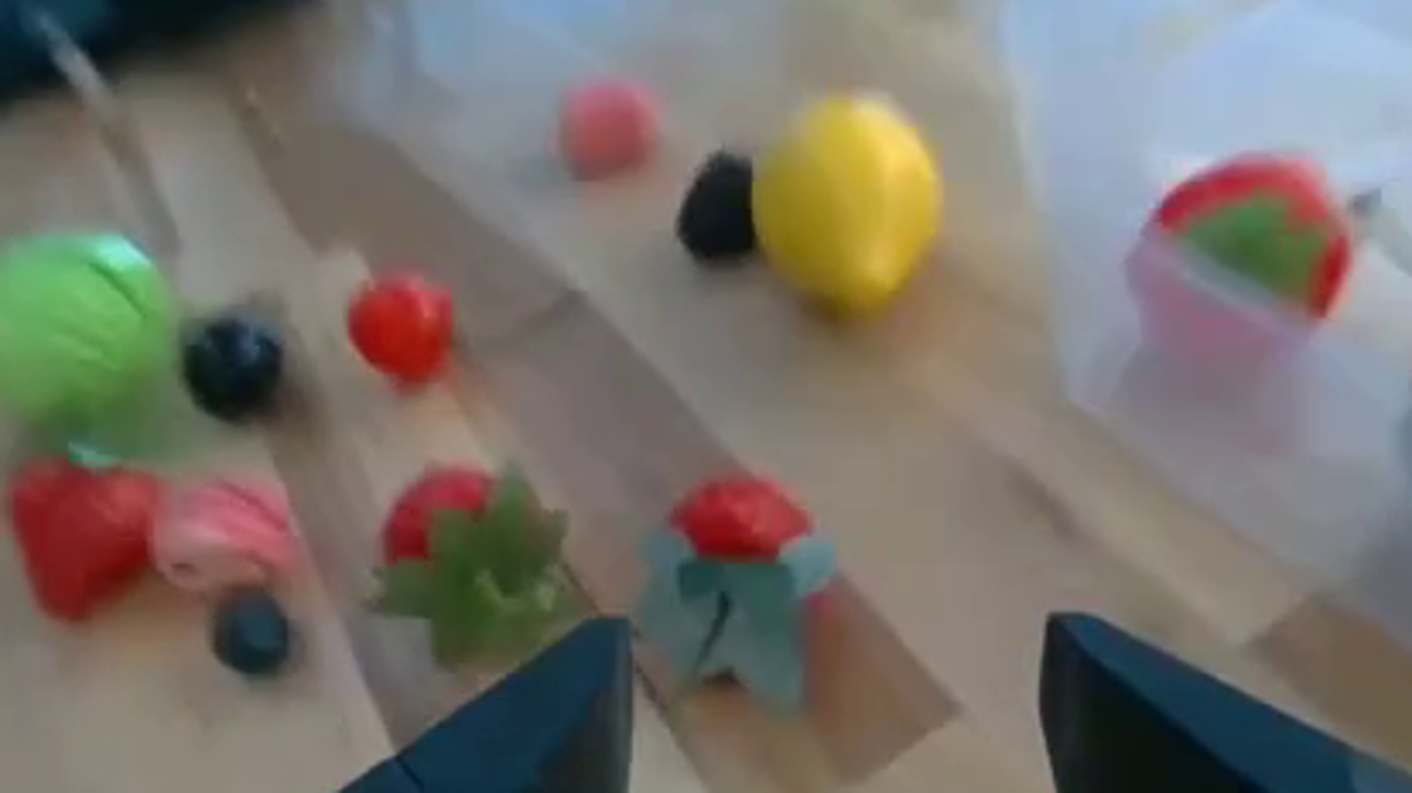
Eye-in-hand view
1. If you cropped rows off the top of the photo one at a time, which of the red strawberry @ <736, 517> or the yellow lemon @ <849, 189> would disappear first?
The yellow lemon.
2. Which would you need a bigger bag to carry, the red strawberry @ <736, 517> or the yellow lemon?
The yellow lemon.
